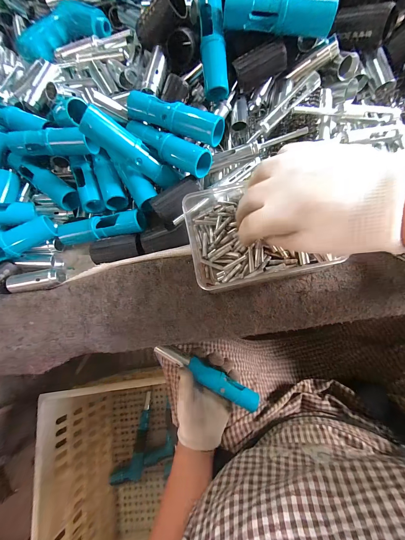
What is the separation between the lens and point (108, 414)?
0.782 m

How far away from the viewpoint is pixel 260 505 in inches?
7.48

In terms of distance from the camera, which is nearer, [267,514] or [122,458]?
[267,514]

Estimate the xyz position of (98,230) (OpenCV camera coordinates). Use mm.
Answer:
(-133, -50, 293)

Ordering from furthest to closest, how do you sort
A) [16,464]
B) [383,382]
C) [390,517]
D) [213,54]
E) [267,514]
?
[16,464] > [383,382] > [213,54] > [267,514] > [390,517]

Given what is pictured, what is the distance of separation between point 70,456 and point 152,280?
664 mm

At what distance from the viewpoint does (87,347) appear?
28.4 cm

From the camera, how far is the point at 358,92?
303mm

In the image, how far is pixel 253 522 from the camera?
17.8 cm

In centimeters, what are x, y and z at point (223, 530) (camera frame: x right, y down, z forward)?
(1.7, 21.2, 18.5)

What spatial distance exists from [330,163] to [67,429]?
818 mm

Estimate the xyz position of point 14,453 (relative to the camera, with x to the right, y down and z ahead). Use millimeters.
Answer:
(-726, 709, 880)

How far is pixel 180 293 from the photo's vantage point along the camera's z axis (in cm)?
27.1

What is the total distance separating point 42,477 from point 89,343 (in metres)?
0.516

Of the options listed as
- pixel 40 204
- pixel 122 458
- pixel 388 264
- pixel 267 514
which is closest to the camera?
pixel 267 514

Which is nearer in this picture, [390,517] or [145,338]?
[390,517]

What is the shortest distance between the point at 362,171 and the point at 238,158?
15.5 cm

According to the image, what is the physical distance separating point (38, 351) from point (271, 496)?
300 millimetres

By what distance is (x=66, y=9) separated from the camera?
1.085 ft

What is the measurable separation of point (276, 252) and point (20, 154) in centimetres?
35.6

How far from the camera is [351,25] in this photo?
272 millimetres

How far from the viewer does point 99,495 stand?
680mm

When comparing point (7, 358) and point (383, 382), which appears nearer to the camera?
point (7, 358)
